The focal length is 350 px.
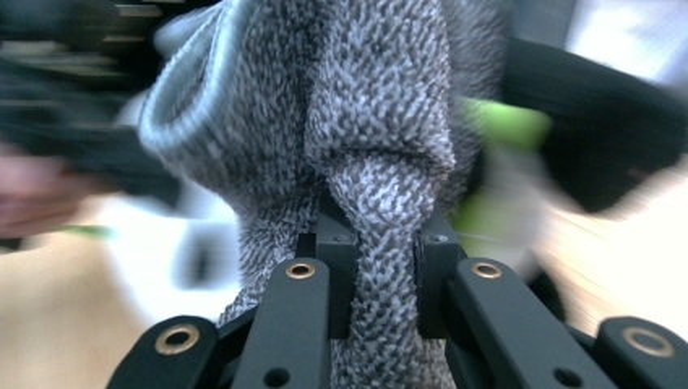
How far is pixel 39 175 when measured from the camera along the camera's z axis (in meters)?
0.181

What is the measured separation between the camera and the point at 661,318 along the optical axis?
213 mm

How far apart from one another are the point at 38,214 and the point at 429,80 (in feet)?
0.734

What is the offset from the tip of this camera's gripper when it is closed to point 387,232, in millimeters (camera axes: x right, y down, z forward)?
(1, 2, -36)

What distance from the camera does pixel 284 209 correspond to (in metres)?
0.097

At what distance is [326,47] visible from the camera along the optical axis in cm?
7.8

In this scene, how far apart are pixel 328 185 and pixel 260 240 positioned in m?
0.025

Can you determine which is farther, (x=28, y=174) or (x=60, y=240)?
(x=60, y=240)

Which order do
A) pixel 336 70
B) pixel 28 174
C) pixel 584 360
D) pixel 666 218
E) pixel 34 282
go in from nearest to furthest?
pixel 584 360 → pixel 336 70 → pixel 28 174 → pixel 666 218 → pixel 34 282

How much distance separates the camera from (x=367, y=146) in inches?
3.05

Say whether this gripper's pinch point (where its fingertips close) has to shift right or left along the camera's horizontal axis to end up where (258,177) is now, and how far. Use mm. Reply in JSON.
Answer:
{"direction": "left", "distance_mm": 31}

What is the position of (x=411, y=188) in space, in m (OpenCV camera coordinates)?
(0.015, -0.001, 0.078)

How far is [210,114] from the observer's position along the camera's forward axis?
8.0 centimetres

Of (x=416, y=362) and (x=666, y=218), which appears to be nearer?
(x=416, y=362)

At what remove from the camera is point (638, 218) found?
268 mm

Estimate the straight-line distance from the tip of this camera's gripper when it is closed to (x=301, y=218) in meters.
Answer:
0.026

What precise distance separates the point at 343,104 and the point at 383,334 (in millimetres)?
50

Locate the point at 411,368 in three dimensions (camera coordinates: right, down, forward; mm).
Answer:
(15, 38, 77)

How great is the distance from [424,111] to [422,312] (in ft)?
0.143

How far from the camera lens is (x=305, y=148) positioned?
3.45 inches

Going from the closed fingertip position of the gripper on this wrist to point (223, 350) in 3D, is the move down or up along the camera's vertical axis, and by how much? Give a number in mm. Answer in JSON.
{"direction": "down", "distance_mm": 21}

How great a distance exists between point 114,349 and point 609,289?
35.1 centimetres

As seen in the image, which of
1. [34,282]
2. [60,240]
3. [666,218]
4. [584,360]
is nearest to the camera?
[584,360]

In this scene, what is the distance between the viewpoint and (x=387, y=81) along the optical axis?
7.3 centimetres

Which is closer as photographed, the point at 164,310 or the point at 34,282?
the point at 164,310

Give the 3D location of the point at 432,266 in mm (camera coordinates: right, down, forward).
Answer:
(19, 15, 75)

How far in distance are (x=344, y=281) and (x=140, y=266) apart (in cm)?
30.6
